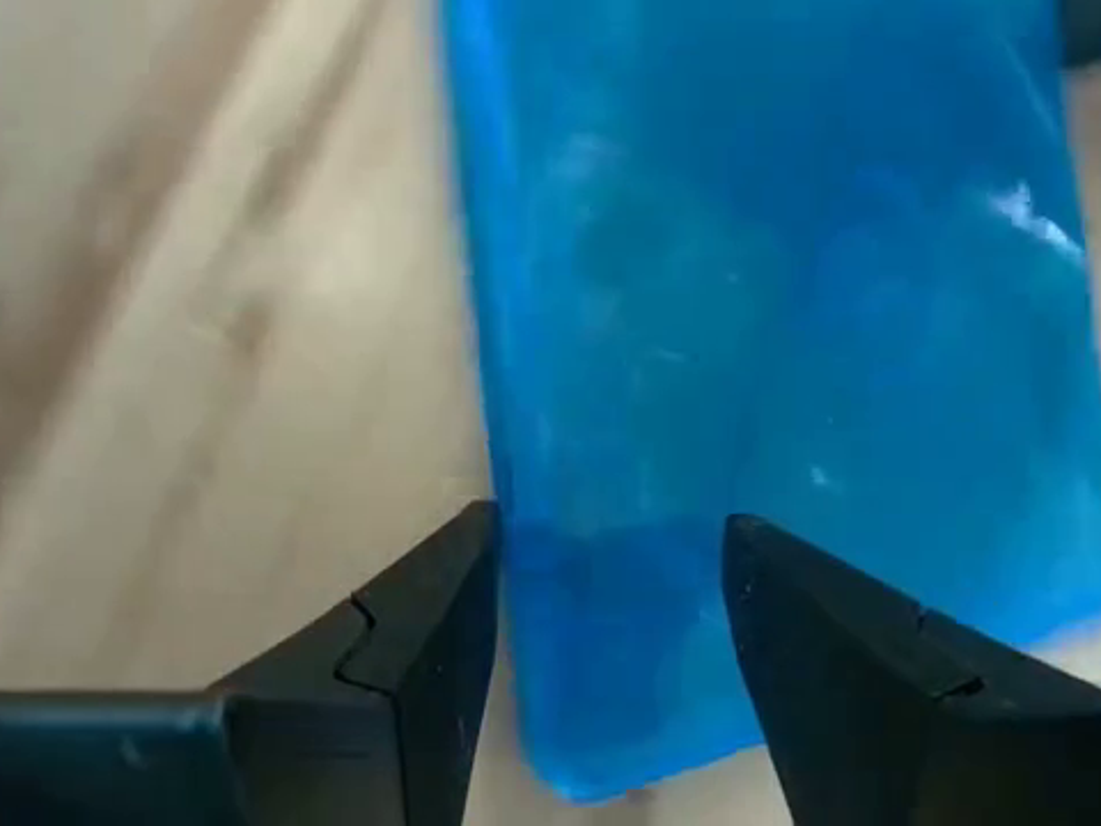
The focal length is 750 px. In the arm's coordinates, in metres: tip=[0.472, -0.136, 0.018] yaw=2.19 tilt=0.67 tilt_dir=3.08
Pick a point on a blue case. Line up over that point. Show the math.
Blue case: at (774, 228)
Where the gripper would land: (577, 546)
Gap right in the image: about 0.040 m
Gap up in the image: about 0.061 m
Image right, in the arm's axes = (cos(yaw), sin(yaw)) = (cos(2.19), sin(2.19)) = (-0.580, 0.814)
Image up, in the arm's axes = (-sin(yaw), cos(yaw)) = (-0.814, -0.580)
Move = gap right * image right + gap up * image up = 0.040 * (-0.580, 0.814) + 0.061 * (-0.814, -0.580) = (-0.073, -0.003) m
New position = tip + move = (0.472, -0.136) + (-0.073, -0.003) = (0.399, -0.139) m
Distance to move = sqrt((-0.073)^2 + (-0.003)^2) = 0.073 m
Lined up before moving (within 0.02 m)? 0.073 >= 0.02, so no
